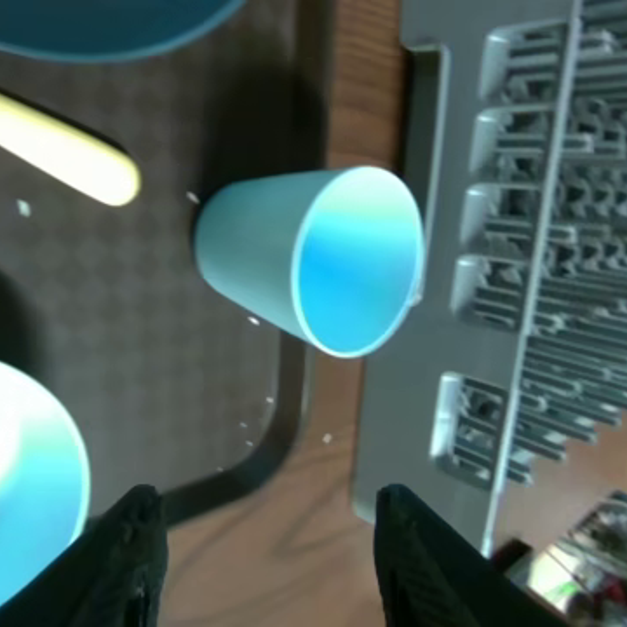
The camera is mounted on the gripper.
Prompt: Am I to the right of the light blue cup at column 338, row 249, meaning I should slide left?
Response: no

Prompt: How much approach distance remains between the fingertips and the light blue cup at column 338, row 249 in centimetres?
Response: about 18.6 cm

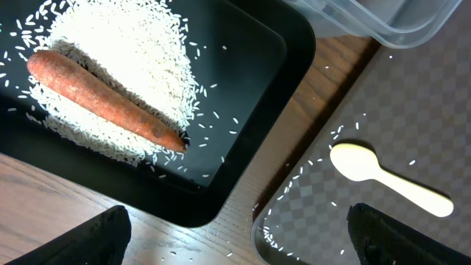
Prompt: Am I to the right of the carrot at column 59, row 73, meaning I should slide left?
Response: yes

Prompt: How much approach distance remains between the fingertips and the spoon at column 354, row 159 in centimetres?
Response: about 13.0 cm

